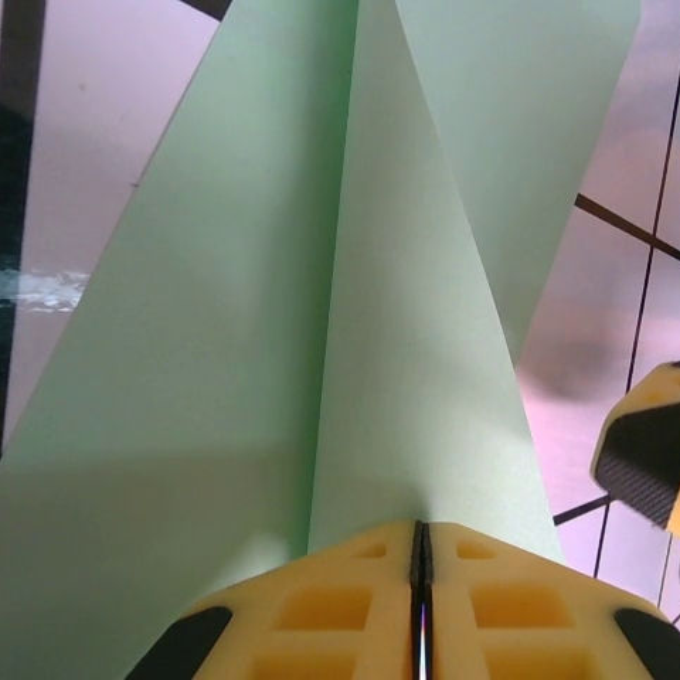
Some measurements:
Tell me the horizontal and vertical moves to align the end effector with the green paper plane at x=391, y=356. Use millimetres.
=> 6 left, 26 up
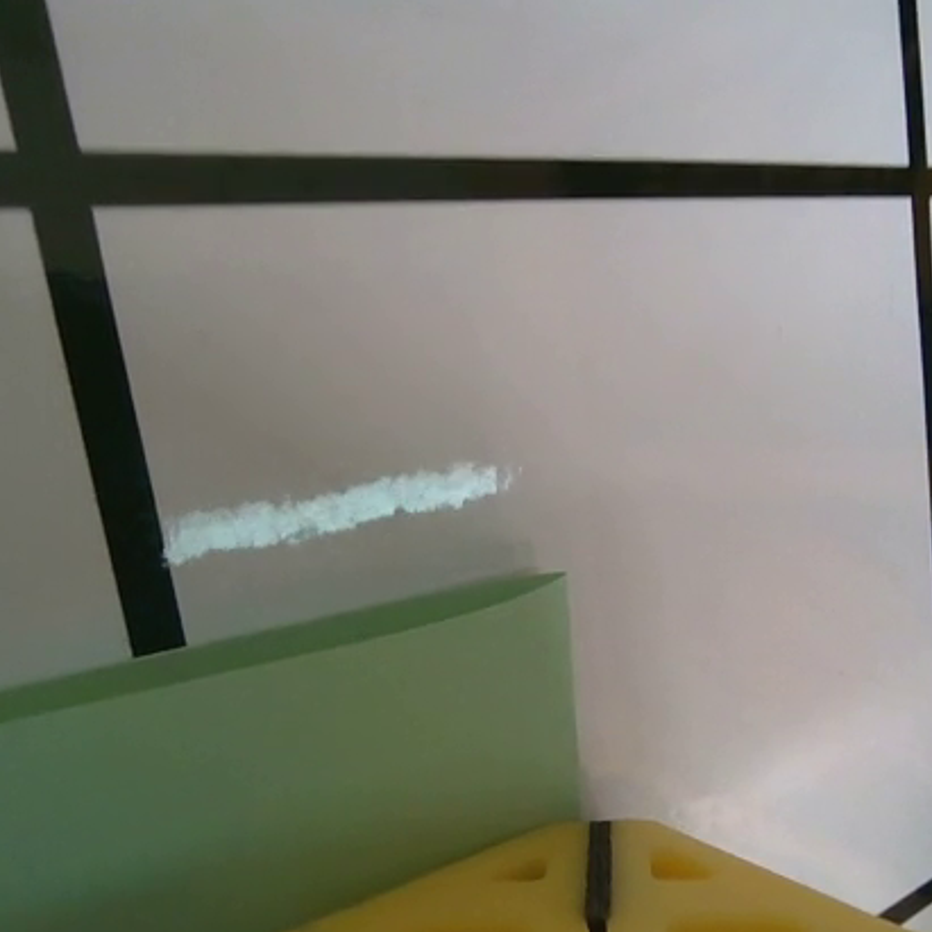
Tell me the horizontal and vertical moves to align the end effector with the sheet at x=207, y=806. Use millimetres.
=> 31 left, 22 up
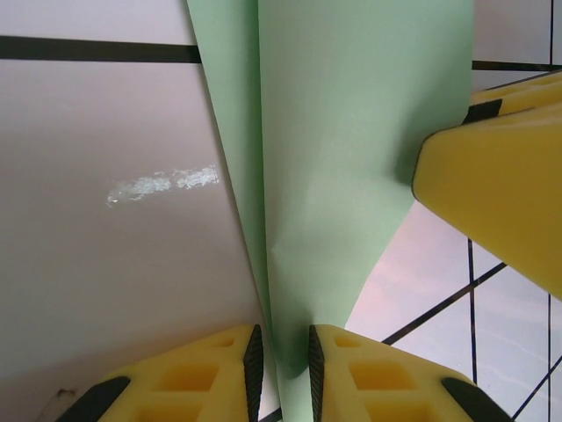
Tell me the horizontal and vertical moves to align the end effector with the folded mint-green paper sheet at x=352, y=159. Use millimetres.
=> 18 right, 44 up
